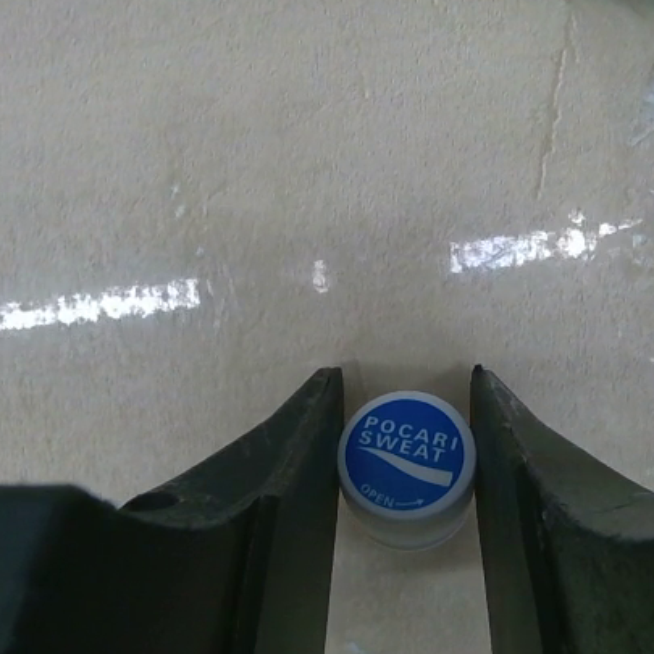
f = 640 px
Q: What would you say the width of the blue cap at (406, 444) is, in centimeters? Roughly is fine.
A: roughly 3 centimeters
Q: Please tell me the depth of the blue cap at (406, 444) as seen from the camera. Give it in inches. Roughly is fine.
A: roughly 5 inches
